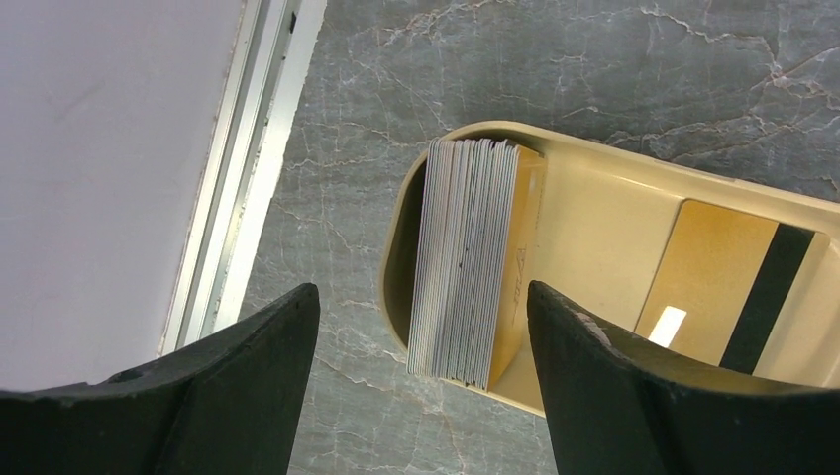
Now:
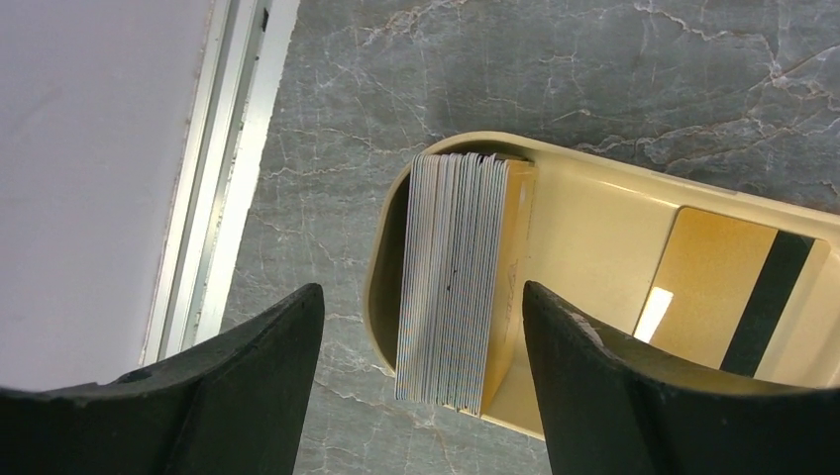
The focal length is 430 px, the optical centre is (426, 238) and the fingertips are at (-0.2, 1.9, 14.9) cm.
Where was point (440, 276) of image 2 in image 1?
[452, 261]
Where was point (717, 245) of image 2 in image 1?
[720, 237]
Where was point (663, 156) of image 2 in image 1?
[667, 152]
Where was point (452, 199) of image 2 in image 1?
[465, 182]
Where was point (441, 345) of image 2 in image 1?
[451, 327]
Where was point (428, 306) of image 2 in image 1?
[440, 290]
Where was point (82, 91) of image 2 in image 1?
[122, 85]
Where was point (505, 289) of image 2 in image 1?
[514, 272]
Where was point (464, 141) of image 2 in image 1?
[477, 129]
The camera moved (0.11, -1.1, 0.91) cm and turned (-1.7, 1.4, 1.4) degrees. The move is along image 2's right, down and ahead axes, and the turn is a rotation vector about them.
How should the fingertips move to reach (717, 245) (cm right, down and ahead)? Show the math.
Match in image 1: (720, 237)
Lens distortion: small
With the camera's turn undone = (720, 237) rotated by (1.7, -1.4, -1.4) degrees = (705, 217)
Parallax in y = 217 − 245 = -28 px
Pixels from centre = 217 − 238 = -21 px
Depth = (focal length × move down − pixels from centre × move ahead) / parallax = (430 × (-1.1) − (-21) × 0.91) / (-28) = (-473 − (-19.11)) / (-28) = -453.89 / (-28) = 16.2 cm
Right of the camera = (x − centre x) × depth / focal length = (717 − 426) × 16.2 / 430 = 11.0 cm
Down from the camera = (y − centre y) × depth / focal length = (245 − 238) × 16.2 / 430 = 0.3 cm
Offset = (right, down, depth) − fingertips = (11.0, 0.3, 16.2) − (-0.2, 1.9, 14.9) = (11.2, -1.6, 1.3) cm
Would the fingertips close on that exact spot? no
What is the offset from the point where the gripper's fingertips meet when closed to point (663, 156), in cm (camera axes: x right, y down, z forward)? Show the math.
Match in image 1: (667, 152)
Lens distortion: small
With the camera's turn undone = (667, 152) rotated by (1.7, -1.4, -1.4) degrees = (653, 134)
Parallax in y = 134 − 156 = -22 px
Pixels from centre = 134 − 238 = -104 px
Depth = (focal length × move down − pixels from centre × move ahead) / parallax = (430 × (-1.1) − (-104) × 0.91) / (-22) = (-473 − (-94.64)) / (-22) = -378.36 / (-22) = 17.2 cm
Right of the camera = (x − centre x) × depth / focal length = (663 − 426) × 17.2 / 430 = 9.5 cm
Down from the camera = (y − centre y) × depth / focal length = (156 − 238) × 17.2 / 430 = -3.3 cm
Offset = (right, down, depth) − fingertips = (9.5, -3.3, 17.2) − (-0.2, 1.9, 14.9) = (9.7, -5.2, 2.3) cm
Would the fingertips close on that exact spot? no
